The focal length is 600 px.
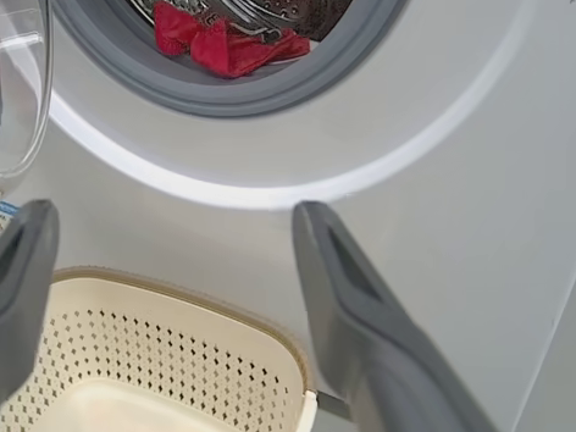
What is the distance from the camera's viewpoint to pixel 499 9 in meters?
0.354

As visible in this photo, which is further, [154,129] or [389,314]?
[154,129]

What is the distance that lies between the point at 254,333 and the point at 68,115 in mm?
250

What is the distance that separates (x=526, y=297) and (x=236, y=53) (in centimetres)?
28.4

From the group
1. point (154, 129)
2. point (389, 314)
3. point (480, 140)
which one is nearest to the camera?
point (389, 314)

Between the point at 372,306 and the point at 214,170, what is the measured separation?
1.385ft

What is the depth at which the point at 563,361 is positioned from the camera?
0.682 meters

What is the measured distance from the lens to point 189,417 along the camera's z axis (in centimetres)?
56.8

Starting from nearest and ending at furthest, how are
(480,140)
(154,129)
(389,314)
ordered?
(389,314) → (480,140) → (154,129)

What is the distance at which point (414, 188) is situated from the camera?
0.421 metres

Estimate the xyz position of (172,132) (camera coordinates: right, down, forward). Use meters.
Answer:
(-0.095, -0.069, 0.493)

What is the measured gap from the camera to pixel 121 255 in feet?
1.906

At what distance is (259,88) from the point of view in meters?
0.436

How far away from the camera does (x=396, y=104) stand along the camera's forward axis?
41.0cm

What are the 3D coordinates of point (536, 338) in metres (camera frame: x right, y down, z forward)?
(0.164, 0.082, 0.463)

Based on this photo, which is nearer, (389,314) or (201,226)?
(389,314)

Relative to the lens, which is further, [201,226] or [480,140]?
[201,226]

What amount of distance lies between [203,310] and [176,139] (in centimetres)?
14.7

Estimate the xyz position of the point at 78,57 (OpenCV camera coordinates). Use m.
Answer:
(-0.177, -0.135, 0.483)

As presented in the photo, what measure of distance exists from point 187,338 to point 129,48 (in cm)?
25.9

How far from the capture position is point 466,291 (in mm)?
458

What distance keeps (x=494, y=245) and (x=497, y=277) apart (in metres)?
0.027

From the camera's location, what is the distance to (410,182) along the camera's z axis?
1.378ft
